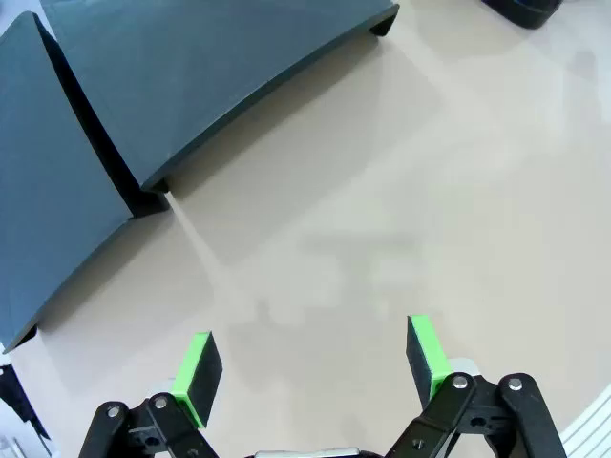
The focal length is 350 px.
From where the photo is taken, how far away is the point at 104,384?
0.266 meters

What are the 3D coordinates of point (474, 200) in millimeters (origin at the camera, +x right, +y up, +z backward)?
(121, 25, -235)

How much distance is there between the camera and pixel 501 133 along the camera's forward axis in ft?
0.773

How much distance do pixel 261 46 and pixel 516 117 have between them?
203 millimetres

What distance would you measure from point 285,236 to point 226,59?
131 millimetres

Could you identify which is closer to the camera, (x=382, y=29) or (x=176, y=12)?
(x=176, y=12)

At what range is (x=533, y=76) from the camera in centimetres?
23.5

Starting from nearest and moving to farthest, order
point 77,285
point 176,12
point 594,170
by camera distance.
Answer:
point 176,12, point 594,170, point 77,285

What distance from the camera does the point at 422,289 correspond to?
0.770ft

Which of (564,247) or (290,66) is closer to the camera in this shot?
(290,66)

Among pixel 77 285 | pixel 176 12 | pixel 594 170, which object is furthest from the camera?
pixel 77 285

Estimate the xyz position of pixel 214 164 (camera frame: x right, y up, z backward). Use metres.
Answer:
(-0.076, 0.056, -0.267)

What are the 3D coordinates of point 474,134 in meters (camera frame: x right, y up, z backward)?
(0.128, 0.077, -0.239)

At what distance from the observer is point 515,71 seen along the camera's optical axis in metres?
0.238

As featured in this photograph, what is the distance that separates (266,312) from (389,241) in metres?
0.103

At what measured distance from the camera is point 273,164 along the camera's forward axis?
0.853 feet

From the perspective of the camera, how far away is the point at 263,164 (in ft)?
0.857

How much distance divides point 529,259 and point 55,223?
352 millimetres

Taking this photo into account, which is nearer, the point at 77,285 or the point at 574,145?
the point at 574,145

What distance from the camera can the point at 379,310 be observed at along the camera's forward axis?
0.238 meters

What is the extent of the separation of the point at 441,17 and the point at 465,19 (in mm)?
23

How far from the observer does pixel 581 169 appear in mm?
222

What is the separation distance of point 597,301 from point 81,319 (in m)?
0.459
